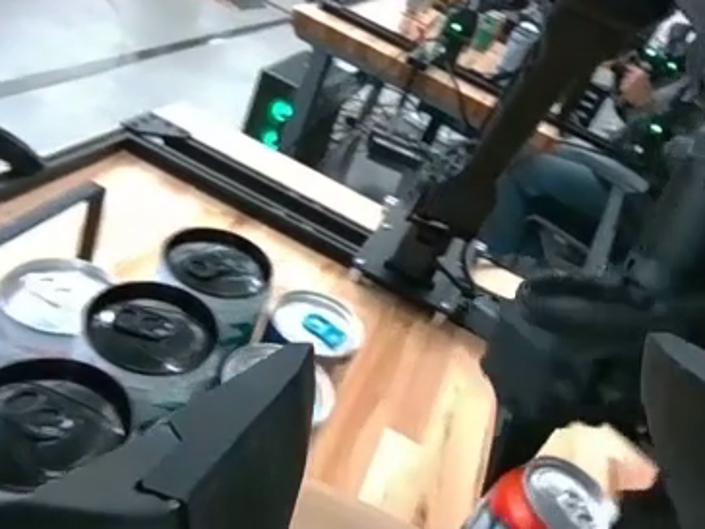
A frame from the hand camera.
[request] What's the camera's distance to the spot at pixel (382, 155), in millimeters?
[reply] About 2909 millimeters.
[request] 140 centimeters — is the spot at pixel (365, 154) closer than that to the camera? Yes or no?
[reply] No.
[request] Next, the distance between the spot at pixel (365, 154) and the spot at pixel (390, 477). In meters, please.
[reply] Roughly 2.593 meters in a straight line.
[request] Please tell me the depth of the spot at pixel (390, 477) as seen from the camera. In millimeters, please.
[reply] Its depth is about 509 millimeters.
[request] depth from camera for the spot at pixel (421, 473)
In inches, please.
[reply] It's 20.6 inches away.
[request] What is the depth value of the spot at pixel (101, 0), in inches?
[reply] Estimated at 150.5 inches.
